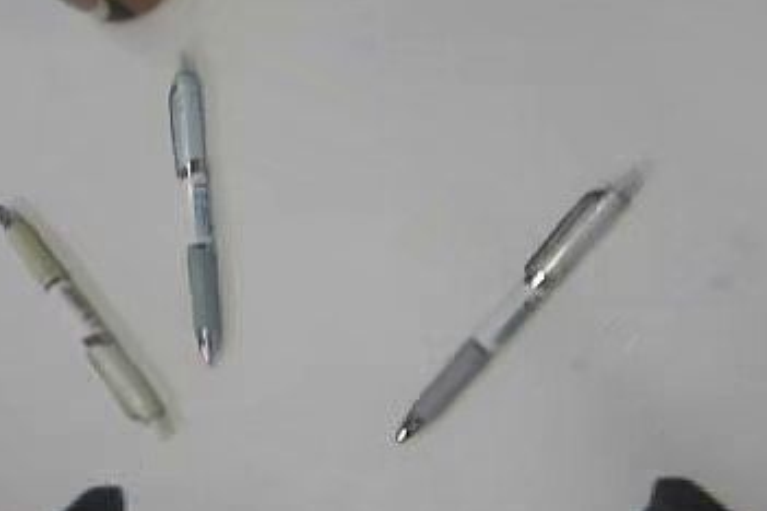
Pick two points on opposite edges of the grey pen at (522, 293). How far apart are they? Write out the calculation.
Real size ~ 14.8 cm
Edge pixels: (395, 439), (633, 168)
Size in pixels = sqrt((633 - 395)**2 + (439 - 168)**2) = 361 px
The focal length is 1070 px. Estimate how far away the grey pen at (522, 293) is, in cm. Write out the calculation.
Distance = focal length * real size / size in pixels = 1070 * 14.8 / 361 = 43.9 cm
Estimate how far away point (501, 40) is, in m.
0.456
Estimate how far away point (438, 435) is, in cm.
44.9
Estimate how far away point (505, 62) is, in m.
0.455
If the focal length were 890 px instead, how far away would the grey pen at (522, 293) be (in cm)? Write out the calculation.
Distance = focal length * real size / size in pixels = 890 * 14.8 / 361 = 36.5 cm
